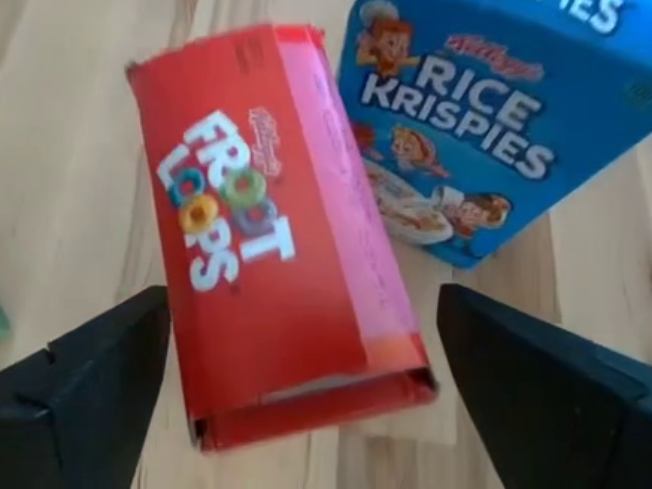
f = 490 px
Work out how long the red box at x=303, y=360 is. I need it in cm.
7.0 cm
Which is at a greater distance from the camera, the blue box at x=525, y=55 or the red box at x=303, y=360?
the blue box
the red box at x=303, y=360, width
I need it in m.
0.036 m
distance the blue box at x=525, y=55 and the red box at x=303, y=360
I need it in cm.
8.7 cm
